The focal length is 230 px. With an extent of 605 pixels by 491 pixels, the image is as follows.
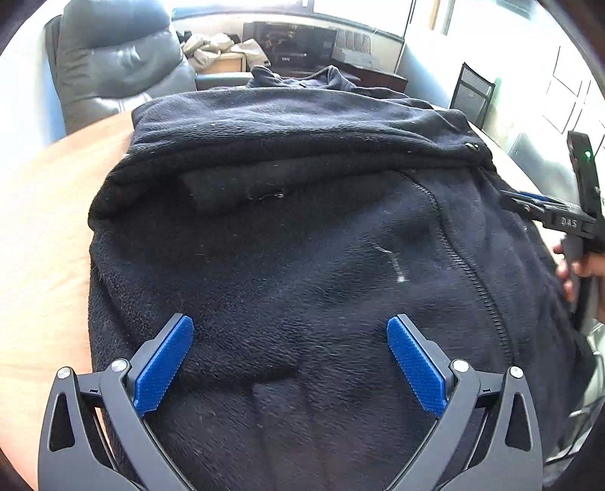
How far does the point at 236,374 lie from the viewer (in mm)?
95

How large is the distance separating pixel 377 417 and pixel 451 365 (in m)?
0.051

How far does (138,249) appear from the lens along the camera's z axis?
12.2 cm

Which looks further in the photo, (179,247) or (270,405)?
(179,247)

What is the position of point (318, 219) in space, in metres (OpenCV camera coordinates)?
(0.016, -0.020, 0.146)

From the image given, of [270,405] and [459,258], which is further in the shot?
[459,258]

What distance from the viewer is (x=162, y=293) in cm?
11.3

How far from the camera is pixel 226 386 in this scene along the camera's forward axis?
0.307 feet

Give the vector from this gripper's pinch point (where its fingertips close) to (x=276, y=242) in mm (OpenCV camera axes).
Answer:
(-9, -40, 6)

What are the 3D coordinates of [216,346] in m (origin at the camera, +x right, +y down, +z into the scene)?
(-0.037, 0.046, 0.102)

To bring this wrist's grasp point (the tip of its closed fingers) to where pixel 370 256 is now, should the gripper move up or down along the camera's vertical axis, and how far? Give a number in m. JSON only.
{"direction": "up", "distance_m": 0.031}

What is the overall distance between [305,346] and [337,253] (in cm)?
5.6

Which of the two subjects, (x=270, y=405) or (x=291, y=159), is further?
(x=291, y=159)

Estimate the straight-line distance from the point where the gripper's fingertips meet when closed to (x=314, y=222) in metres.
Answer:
0.056

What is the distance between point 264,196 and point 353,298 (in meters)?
0.082

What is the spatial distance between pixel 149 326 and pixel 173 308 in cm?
1.7

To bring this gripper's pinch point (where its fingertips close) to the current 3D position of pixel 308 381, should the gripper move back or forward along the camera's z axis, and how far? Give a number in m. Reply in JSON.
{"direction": "back", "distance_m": 0.032}

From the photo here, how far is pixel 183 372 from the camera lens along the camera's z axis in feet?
0.299

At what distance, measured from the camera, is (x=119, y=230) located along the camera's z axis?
0.124m

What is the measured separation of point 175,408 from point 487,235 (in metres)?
0.256

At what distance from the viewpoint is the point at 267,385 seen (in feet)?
0.317

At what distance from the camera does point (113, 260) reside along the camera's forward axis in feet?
0.367

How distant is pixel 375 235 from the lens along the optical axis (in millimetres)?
138

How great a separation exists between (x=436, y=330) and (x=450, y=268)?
1.91 inches

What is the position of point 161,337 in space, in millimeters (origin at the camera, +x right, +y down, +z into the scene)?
(-54, 36, 80)
